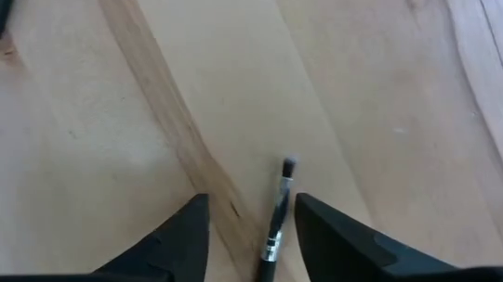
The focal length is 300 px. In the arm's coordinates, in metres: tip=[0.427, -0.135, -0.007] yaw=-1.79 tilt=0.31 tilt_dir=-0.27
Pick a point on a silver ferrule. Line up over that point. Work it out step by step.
Silver ferrule: pixel (271, 251)
Where the gripper would land: (257, 208)
Gap right in the image ≈ 0.005 m
Gap up in the image ≈ -0.016 m
Image right, in the arm's axes = (cos(yaw), sin(yaw)) = (cos(-1.79), sin(-1.79)) = (-0.217, -0.976)
Image up, in the arm's axes = (-sin(yaw), cos(yaw)) = (0.976, -0.217)
Move = gap right · image right + gap up · image up = 0.005 · (-0.217, -0.976) + (-0.016) · (0.976, -0.217) = (-0.017, -0.001) m
Target = tip + move = (0.427, -0.135) + (-0.017, -0.001) = (0.410, -0.136) m
Length of the move = √((-0.017)² + (-0.001)²) = 0.017 m
Lined up already (within 0.02 m)? 0.017 < 0.02, so yes
